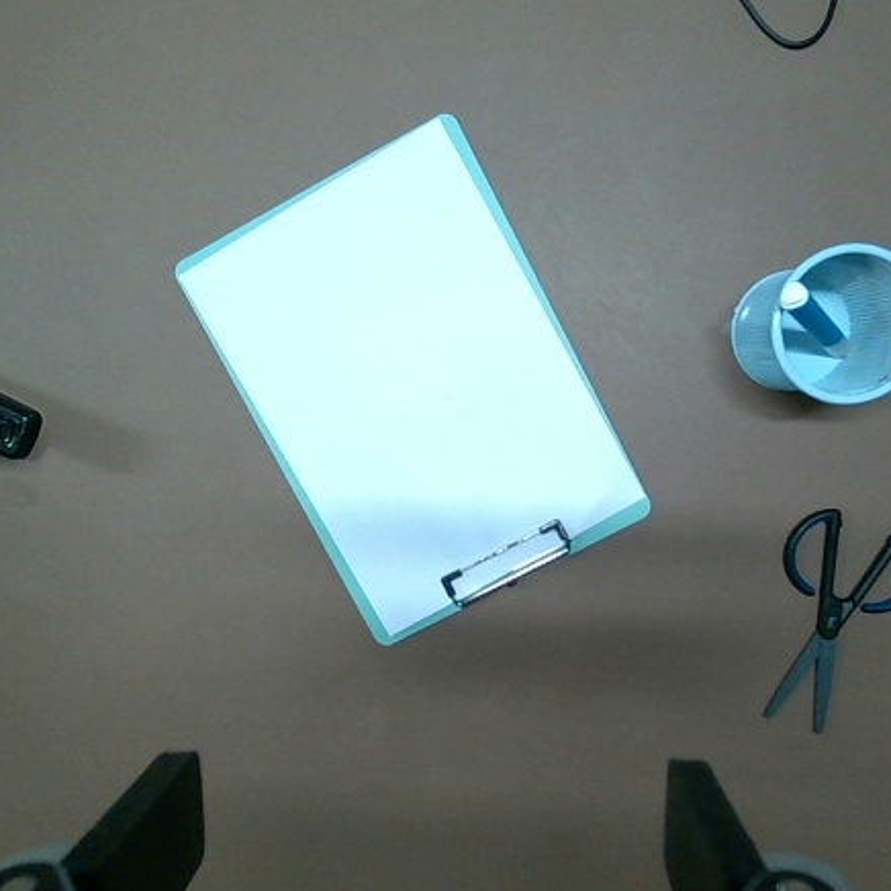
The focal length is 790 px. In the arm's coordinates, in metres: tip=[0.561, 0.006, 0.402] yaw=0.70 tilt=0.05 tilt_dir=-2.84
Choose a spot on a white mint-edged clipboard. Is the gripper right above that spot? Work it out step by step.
White mint-edged clipboard: at (381, 323)
Spot straight below the gripper: (497, 518)
Error right in the image ≈ -0.078 m
Error up in the image ≈ 0.137 m
Image right, in the arm's axes = (cos(yaw), sin(yaw)) = (cos(0.70), sin(0.70)) = (0.765, 0.644)
Image up, in the arm's axes = (-sin(yaw), cos(yaw)) = (-0.644, 0.765)
Move = error right * image right + error up * image up = -0.078 * (0.765, 0.644) + 0.137 * (-0.644, 0.765) = (-0.148, 0.055) m
Goal = tip + move = (0.561, 0.006) + (-0.148, 0.055) = (0.413, 0.061) m
Distance to move = sqrt((-0.148)^2 + 0.055^2) = 0.158 m
Lined up (within 0.02 m)? 0.158 >= 0.02, so no
